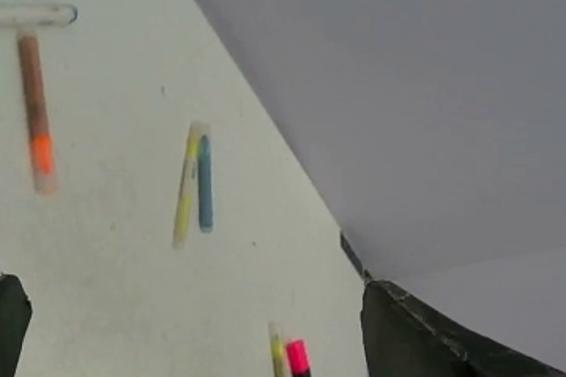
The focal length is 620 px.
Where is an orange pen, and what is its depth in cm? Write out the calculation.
Location: (43, 158)
Endpoints: (28, 33), (46, 193)
Span in the image = √((46 - 28)² + (193 - 33)²) = 161 px
Actual span ≈ 11.5 cm
Distance from the camera = focal length × actual span / span in the image = 620 × 11.5 / 161 = 44.3 cm
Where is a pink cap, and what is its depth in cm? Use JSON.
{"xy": [295, 350], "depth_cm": 72.1}
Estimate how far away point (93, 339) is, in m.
0.436
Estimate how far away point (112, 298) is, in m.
0.464
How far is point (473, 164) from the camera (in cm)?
87.4
